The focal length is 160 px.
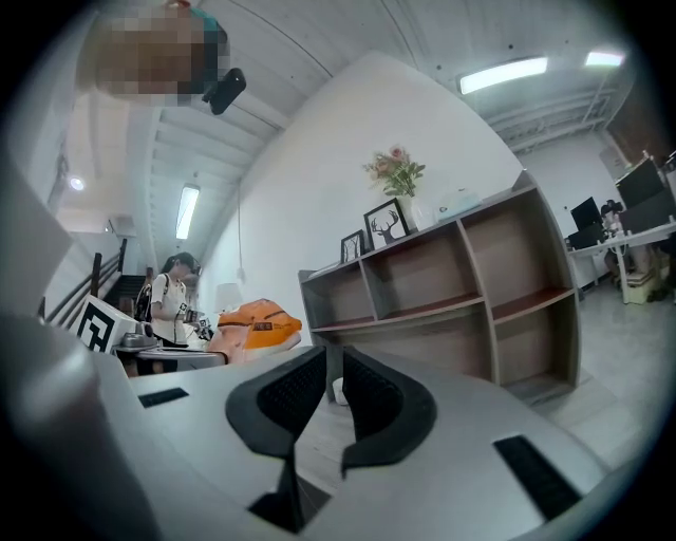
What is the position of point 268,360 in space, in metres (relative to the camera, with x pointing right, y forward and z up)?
(-0.038, 0.078, -0.052)

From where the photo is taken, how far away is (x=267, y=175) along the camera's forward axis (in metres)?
1.27

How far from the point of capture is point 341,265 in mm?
575

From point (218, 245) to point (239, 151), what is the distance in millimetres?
1368

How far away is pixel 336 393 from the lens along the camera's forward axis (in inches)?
21.53

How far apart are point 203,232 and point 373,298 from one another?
317.6 centimetres

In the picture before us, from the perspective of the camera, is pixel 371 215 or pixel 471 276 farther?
pixel 371 215

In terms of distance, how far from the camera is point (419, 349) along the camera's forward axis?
1.680 ft

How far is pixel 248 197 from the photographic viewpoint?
149.2cm

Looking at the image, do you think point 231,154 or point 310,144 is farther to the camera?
point 231,154

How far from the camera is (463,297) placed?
0.40 meters

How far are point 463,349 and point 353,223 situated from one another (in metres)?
0.67

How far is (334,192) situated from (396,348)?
788mm

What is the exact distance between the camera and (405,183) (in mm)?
467

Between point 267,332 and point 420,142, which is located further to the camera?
point 420,142

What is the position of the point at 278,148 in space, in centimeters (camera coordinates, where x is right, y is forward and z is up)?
(-55.1, 123.1, 111.6)

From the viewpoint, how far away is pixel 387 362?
7.8 centimetres

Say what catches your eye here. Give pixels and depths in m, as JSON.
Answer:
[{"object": "pack", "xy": [254, 323], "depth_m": 0.169}]
